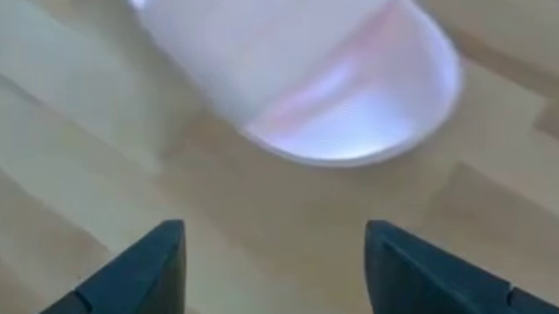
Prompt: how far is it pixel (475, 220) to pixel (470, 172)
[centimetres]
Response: Roughly 2.2 cm.

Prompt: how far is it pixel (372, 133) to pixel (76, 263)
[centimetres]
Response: Roughly 17.2 cm.

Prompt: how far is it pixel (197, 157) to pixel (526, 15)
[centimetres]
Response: Roughly 17.4 cm.

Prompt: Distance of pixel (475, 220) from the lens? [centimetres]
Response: Roughly 26.0 cm.

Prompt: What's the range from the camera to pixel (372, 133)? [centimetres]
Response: Roughly 26.5 cm.

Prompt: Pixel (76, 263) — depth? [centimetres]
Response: Roughly 28.8 cm.

